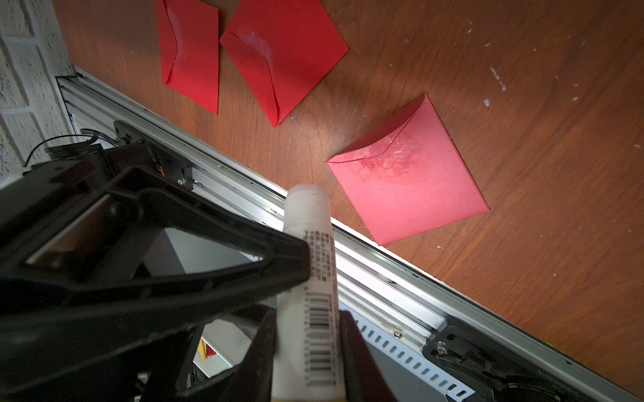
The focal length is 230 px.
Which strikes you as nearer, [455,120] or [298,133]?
[455,120]

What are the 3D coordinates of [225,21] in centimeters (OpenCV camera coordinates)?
(-9.0, -17.1, 23.5)

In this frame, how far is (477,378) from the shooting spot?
25.2 centimetres

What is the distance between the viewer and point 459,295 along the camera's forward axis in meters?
0.235

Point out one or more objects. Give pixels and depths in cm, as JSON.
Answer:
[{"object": "glue stick", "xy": [311, 322], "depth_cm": 8.0}, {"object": "table", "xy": [522, 175], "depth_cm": 16.9}]

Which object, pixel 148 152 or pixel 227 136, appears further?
pixel 148 152

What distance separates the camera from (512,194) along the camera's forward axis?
6.97 inches

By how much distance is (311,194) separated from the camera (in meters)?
0.111

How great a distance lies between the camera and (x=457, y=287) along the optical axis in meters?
0.229

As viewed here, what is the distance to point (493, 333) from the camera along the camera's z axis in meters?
0.228

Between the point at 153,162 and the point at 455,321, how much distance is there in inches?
19.14

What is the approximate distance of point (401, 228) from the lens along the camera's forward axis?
9.15 inches

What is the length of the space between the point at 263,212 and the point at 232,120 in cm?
12.1

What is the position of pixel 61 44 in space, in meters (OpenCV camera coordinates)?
(-0.461, -0.264, 0.413)

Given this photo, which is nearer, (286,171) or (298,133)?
(298,133)

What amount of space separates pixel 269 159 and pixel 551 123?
0.823 feet

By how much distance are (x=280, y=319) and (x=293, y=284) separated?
12 mm

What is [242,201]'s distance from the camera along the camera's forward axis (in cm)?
33.6
